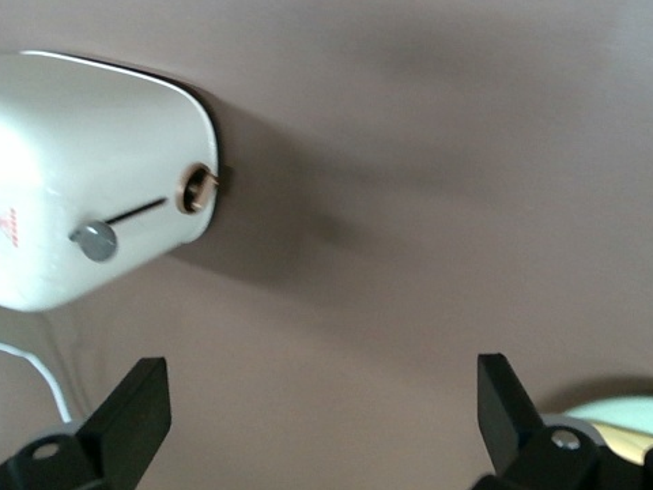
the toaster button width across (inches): 1.0
